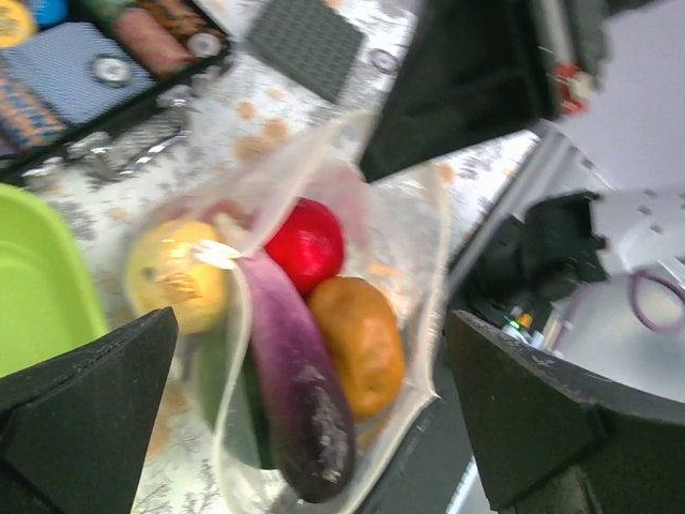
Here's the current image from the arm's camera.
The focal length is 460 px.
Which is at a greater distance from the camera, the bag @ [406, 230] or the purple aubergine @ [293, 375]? That's the bag.
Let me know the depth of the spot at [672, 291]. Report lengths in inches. Approximately 26.8 in.
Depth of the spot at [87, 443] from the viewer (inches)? That's 3.5 in.
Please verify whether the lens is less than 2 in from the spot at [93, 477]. no
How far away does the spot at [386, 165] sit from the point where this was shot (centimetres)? Depth: 21.4 cm.
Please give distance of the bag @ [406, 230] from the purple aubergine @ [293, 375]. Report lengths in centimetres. My estimate is 32.2 cm.
